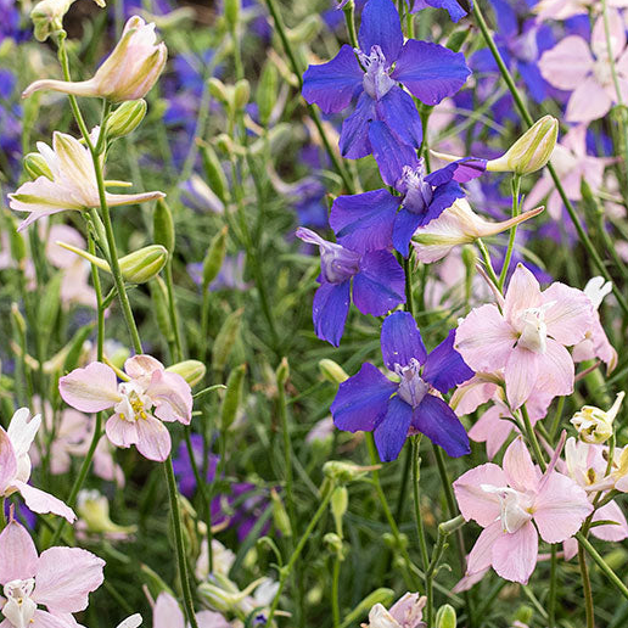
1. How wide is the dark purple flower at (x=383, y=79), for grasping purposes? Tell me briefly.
Somewhere near 3 cm.
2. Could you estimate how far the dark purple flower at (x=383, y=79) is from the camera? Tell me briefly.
I'd say 38 cm.
